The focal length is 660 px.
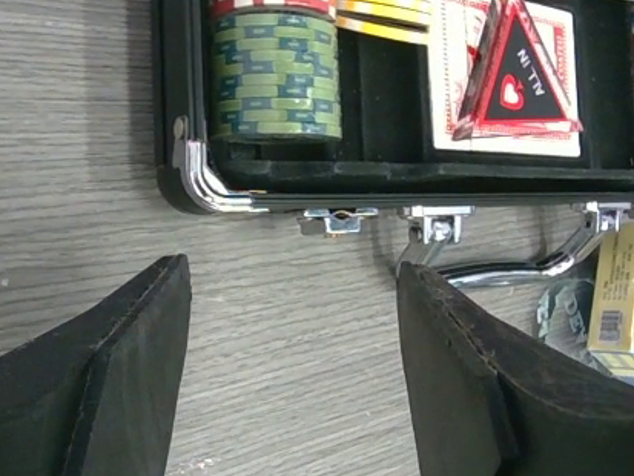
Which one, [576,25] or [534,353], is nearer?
[534,353]

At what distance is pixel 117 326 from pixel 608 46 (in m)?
0.304

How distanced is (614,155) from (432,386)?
258 millimetres

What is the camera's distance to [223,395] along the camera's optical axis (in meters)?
0.222

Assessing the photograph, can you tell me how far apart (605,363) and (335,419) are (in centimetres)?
14.4

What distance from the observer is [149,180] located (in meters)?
0.207

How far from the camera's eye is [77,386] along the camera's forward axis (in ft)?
0.251

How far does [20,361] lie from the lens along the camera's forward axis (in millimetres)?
85

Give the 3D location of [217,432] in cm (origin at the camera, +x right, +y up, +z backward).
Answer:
(-3.3, -6.3, -22.1)

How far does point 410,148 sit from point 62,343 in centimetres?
17.6

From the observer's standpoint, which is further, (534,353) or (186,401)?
(186,401)

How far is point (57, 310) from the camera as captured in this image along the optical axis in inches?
7.53

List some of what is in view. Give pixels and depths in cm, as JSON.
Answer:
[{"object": "deck", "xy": [445, 56], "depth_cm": 24.8}, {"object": "handle", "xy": [511, 269], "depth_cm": 29.5}]

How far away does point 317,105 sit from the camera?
0.610 feet

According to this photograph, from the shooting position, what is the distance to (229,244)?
224 mm

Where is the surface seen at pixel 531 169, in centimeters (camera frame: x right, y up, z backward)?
(8.0, 2.6, -24.8)

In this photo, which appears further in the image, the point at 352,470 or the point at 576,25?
the point at 576,25

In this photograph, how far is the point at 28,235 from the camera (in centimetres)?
18.7
